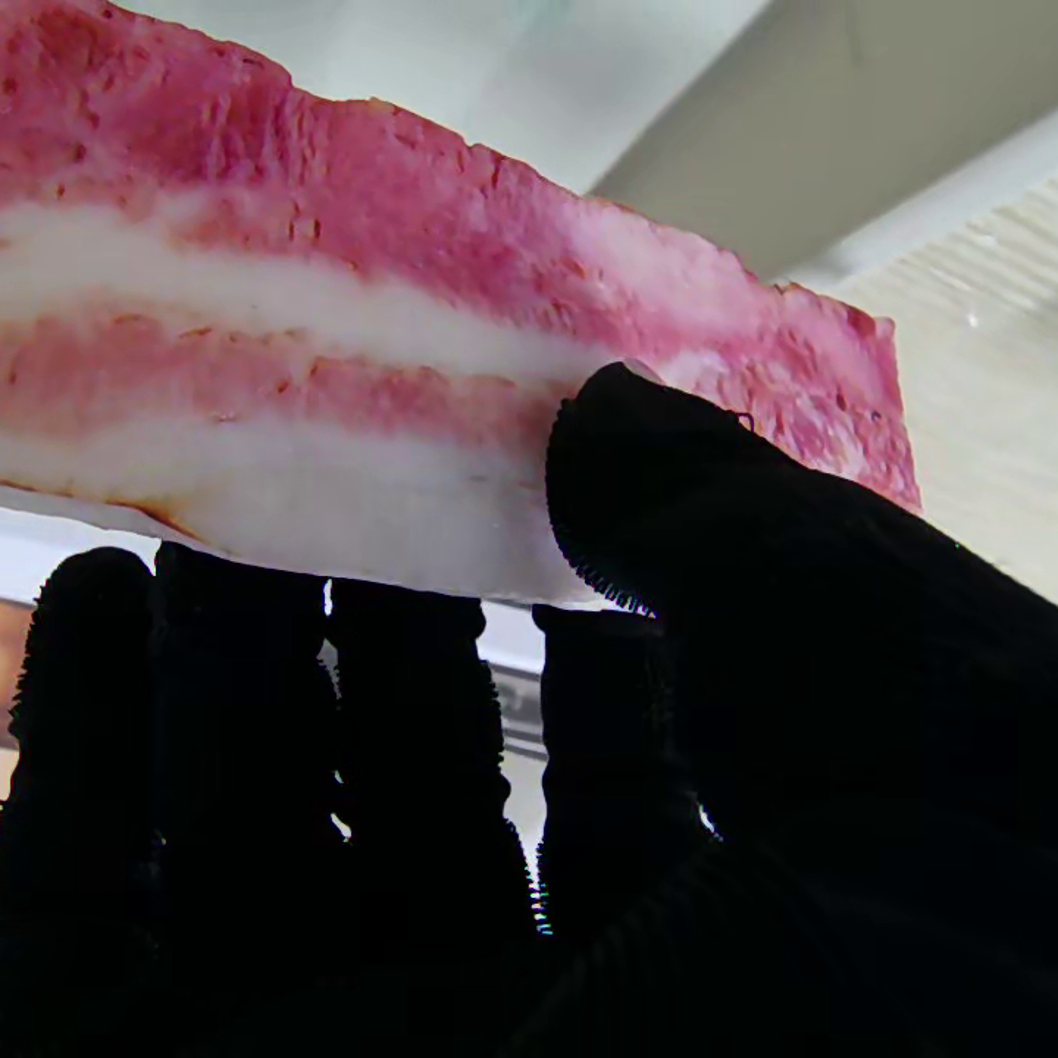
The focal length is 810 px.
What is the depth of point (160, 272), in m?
0.09
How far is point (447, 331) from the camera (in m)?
0.10
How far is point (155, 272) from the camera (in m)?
0.09
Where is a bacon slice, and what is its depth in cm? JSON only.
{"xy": [152, 296], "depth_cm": 8.8}
